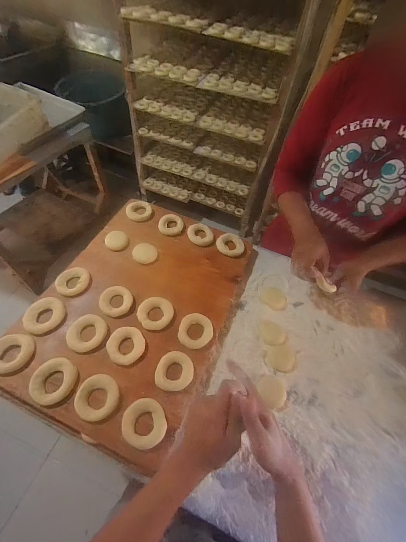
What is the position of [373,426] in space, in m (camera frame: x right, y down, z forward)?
(0.369, 0.334, 0.522)

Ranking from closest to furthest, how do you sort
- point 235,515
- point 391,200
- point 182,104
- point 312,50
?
1. point 235,515
2. point 391,200
3. point 312,50
4. point 182,104

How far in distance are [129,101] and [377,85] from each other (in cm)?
149.1

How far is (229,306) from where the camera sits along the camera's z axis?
0.639 metres

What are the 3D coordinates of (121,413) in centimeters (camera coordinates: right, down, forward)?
(-15.8, 27.7, 47.1)

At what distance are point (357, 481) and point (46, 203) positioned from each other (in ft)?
7.122

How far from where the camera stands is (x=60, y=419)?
18.25 inches

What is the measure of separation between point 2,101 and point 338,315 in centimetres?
183.9

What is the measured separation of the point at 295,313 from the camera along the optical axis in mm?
659

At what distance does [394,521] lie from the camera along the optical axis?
1.443 ft

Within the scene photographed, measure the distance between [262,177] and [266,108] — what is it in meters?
0.420

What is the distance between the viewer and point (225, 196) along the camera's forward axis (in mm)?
1898

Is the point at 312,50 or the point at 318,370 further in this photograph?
the point at 312,50

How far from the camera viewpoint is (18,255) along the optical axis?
63.88 inches

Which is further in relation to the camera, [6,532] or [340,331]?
[6,532]

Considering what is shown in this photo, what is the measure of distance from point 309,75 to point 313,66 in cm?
3.5

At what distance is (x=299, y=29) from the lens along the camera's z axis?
100.3cm

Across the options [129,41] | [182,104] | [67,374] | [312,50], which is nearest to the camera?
[67,374]

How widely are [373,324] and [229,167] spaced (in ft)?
4.379

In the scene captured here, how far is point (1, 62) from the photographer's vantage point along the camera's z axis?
180.6 cm

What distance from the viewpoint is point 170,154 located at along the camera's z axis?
1770 mm

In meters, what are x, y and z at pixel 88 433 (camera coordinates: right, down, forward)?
(-0.214, 0.305, 0.454)

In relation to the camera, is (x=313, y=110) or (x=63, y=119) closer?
(x=313, y=110)
